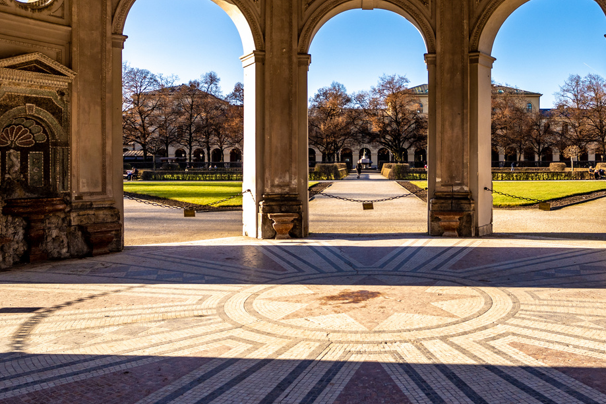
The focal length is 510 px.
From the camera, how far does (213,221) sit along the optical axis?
694 inches

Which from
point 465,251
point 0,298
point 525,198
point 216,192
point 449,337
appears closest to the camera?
point 449,337

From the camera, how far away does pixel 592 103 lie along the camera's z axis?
56134 millimetres

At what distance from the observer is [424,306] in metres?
6.81

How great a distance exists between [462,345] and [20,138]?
9278 mm

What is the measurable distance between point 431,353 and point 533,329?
142 cm

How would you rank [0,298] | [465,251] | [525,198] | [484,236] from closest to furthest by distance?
[0,298] < [465,251] < [484,236] < [525,198]

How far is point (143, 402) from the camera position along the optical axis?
450 cm

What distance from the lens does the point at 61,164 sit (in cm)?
1123

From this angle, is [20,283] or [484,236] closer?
[20,283]

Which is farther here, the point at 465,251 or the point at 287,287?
the point at 465,251

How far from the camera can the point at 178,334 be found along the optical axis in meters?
6.14

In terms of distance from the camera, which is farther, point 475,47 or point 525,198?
point 525,198

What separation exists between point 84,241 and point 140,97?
152 ft

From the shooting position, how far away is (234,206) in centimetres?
2116

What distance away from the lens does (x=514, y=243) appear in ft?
37.9

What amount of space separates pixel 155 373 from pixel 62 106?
7859mm

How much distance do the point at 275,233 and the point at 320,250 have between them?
2.09 meters

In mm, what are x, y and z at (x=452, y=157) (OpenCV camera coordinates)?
(3862, -1158, 12771)

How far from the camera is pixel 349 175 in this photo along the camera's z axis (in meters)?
60.1

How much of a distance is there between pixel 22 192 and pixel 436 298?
826 cm

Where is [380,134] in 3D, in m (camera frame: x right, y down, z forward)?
(9.23, -7.97, 58.73)

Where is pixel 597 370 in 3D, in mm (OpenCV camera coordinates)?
(2742, 1562, 4569)
